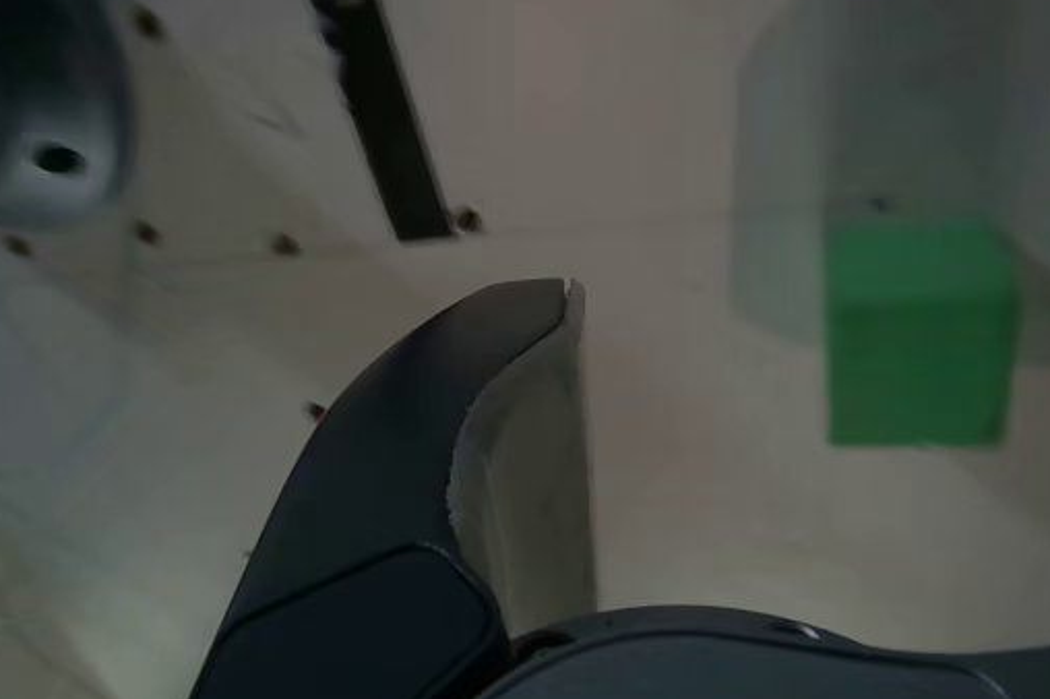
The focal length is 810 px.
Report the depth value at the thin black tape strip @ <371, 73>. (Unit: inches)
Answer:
8.5 in
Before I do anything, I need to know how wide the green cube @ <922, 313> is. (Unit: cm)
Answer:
4.8 cm
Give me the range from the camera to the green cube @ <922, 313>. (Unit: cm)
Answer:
21.3 cm
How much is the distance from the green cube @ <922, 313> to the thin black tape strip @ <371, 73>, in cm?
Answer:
16.0 cm
